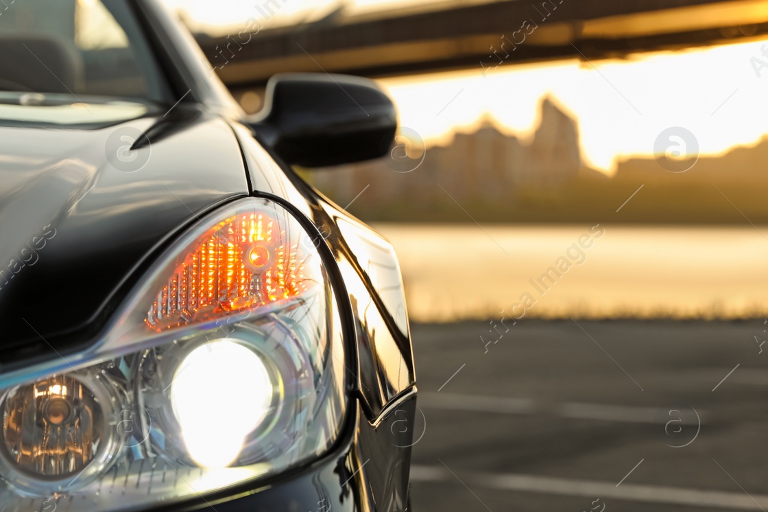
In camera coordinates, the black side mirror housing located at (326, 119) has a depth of 243 centimeters.
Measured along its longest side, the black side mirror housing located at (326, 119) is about 23 centimeters.
